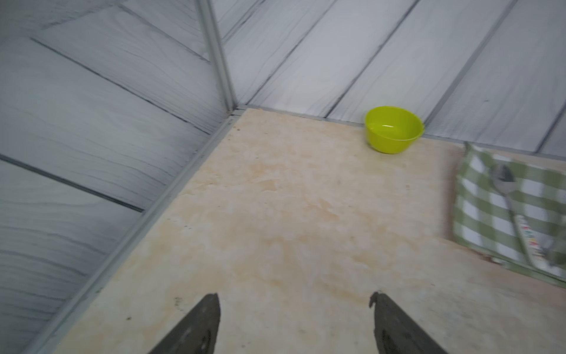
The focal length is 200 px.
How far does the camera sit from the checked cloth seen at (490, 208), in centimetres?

I'd say 30.4 centimetres.

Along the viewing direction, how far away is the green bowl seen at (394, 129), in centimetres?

43.2 centimetres.

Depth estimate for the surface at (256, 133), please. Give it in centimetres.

About 45.0 centimetres.

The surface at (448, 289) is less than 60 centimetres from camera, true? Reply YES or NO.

YES

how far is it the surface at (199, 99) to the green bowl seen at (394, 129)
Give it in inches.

Roughly 17.3 inches.

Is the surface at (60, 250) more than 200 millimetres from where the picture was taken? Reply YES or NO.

YES

